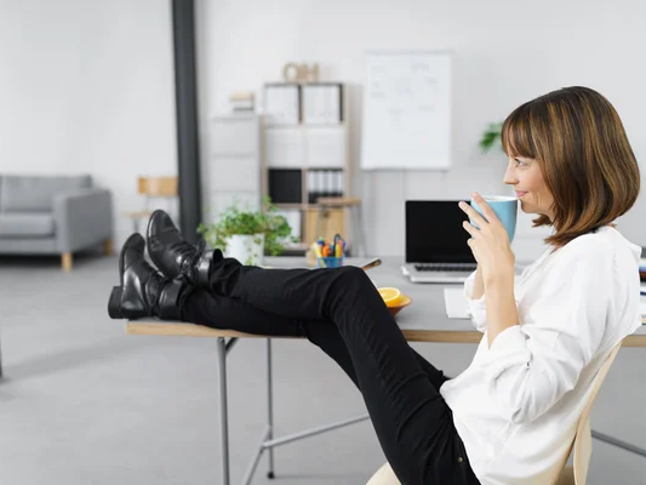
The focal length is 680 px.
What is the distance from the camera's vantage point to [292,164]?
5.63 meters

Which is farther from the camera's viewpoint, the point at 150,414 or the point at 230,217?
the point at 150,414

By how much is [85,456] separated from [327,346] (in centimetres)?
125

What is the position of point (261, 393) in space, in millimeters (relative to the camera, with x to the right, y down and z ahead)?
(-260, 635, 2877)

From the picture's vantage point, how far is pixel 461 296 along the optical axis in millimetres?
1730

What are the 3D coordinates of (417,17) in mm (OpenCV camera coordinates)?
(790, -1878, 5698)

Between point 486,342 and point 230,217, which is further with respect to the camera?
point 230,217

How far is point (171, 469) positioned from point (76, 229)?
384 cm

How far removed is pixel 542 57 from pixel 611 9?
25.1 inches

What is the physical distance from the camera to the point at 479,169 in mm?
5812

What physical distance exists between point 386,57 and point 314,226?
1.47 m

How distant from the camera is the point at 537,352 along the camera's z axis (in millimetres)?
1043

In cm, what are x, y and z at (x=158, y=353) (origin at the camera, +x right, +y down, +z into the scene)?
(-83, 56, 343)

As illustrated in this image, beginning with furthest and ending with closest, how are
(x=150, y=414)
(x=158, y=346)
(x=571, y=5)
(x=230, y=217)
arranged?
(x=571, y=5)
(x=158, y=346)
(x=150, y=414)
(x=230, y=217)

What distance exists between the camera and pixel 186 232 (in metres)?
5.88

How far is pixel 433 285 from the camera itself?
6.22ft

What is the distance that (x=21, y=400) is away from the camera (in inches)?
111

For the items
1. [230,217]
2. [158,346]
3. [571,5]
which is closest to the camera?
[230,217]

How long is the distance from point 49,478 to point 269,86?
401 cm

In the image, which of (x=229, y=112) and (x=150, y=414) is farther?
(x=229, y=112)

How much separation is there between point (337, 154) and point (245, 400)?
310 cm

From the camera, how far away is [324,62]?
19.1 feet

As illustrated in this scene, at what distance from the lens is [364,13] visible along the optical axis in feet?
18.8
